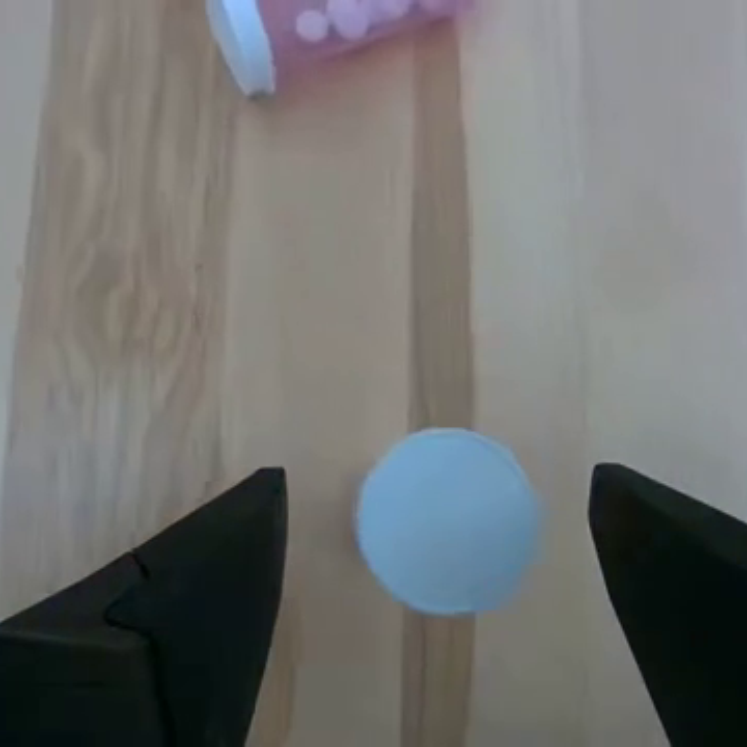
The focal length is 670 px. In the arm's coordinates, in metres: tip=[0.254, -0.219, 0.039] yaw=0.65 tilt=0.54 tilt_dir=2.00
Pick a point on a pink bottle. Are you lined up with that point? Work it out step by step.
Pink bottle: pixel (277, 34)
Where the gripper would land: (440, 497)
Gap right in the picture ≈ -0.029 m
Gap up in the picture ≈ 0.112 m
Picture right, in the arm's axes = (cos(yaw), sin(yaw)) = (cos(0.65), sin(0.65)) = (0.796, 0.605)
Picture up, in the arm's axes = (-sin(yaw), cos(yaw)) = (-0.605, 0.796)
Move = gap right * picture right + gap up * picture up = -0.029 * (0.796, 0.605) + 0.112 * (-0.605, 0.796) = (-0.091, 0.072) m
New position = tip + move = (0.254, -0.219) + (-0.091, 0.072) = (0.163, -0.147) m
Length of the move = sqrt((-0.091)^2 + 0.072^2) = 0.116 m
Lined up (within 0.02 m)? 0.116 >= 0.02, so no
